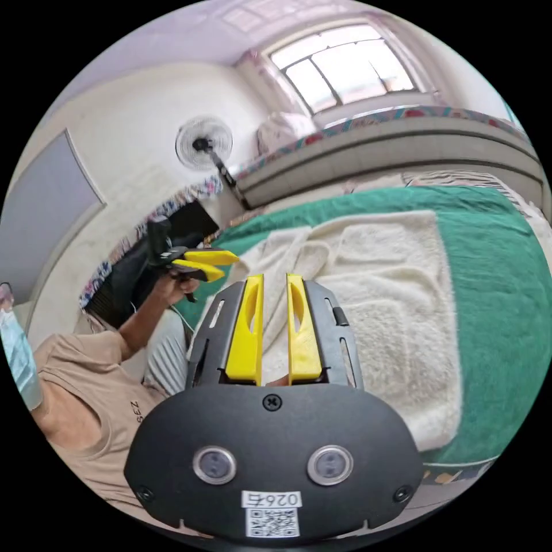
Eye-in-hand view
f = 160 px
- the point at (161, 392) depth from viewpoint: 34 centimetres
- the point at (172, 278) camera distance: 29 centimetres
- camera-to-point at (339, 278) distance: 32 centimetres
